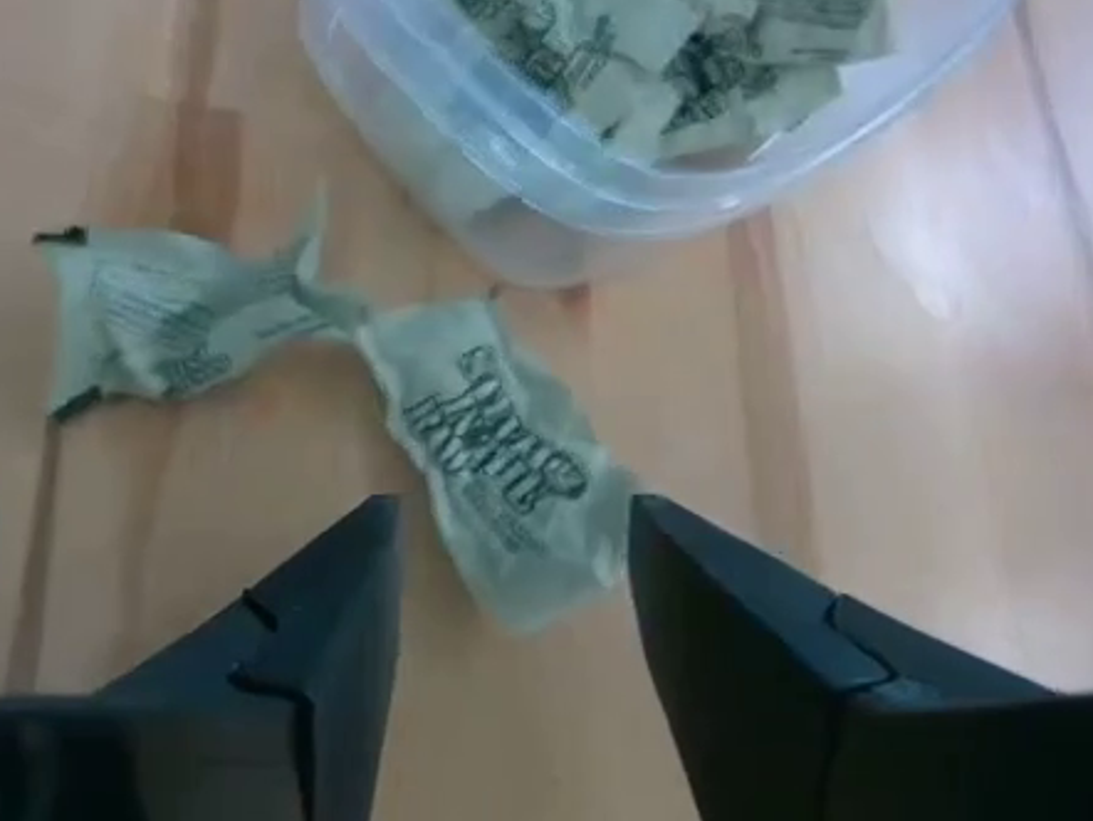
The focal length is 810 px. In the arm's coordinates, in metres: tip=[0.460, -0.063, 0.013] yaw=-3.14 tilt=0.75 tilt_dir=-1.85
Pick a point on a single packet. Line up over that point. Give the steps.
Single packet: pixel (503, 466)
Where the gripper would land: (503, 557)
Error right in the picture ~ 0.000 m
Error up in the picture ~ 0.015 m
Picture right, in the arm's axes = (cos(yaw), sin(yaw)) = (cos(-3.14), sin(-3.14)) = (-1.000, -0.002)
Picture up, in the arm's axes = (-sin(yaw), cos(yaw)) = (0.002, -1.000)
Move = error right * picture right + error up * picture up = 0.000 * (-1.000, -0.002) + 0.015 * (0.002, -1.000) = (0.000, -0.015) m
New position = tip + move = (0.460, -0.063) + (0.000, -0.015) = (0.460, -0.078) m
Distance to move = sqrt(0.000**2 + (-0.015)**2) = 0.015 m
Lined up before moving (within 0.02 m)? 0.015 < 0.02, so yes
